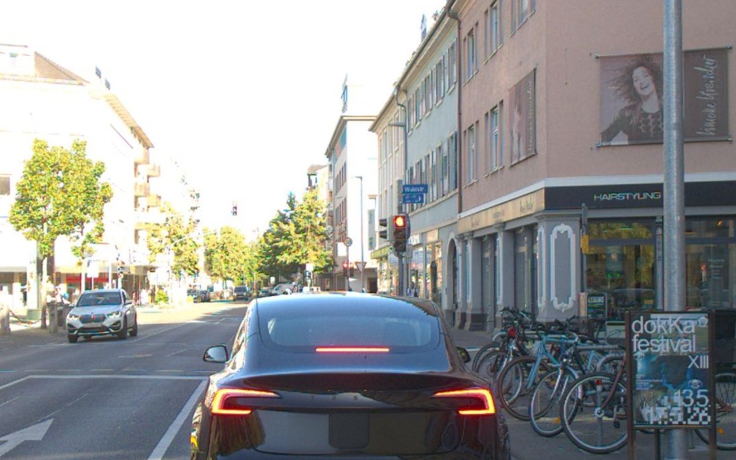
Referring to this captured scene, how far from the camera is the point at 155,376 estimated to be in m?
18.4

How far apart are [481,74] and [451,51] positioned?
6.65m

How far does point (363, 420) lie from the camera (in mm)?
5711

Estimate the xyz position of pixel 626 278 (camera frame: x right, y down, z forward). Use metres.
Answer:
(7.69, 1.39, 33.24)

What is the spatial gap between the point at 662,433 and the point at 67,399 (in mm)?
8863

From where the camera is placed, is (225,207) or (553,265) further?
(225,207)

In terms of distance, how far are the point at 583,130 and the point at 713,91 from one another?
3.13 m

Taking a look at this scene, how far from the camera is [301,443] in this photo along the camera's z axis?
18.5 feet

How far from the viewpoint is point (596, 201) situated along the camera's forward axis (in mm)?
27332

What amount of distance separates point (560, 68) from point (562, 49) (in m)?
0.46

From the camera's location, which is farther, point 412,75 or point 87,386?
point 412,75

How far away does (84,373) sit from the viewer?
19.4 m

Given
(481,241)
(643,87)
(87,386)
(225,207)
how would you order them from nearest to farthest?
(87,386) → (643,87) → (481,241) → (225,207)

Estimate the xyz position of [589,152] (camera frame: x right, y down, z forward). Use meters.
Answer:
(5.44, -1.81, 27.55)

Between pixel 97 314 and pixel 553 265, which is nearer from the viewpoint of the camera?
pixel 553 265

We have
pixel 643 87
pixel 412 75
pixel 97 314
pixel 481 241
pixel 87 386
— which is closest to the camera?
pixel 87 386

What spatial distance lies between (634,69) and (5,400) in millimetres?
17907

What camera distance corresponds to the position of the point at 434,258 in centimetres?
4661

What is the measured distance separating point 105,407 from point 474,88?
25725 mm

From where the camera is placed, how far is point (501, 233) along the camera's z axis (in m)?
33.1

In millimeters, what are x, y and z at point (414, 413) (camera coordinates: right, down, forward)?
(239, 910, 5702)

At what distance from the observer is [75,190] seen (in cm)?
4387

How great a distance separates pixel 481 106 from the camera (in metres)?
36.3
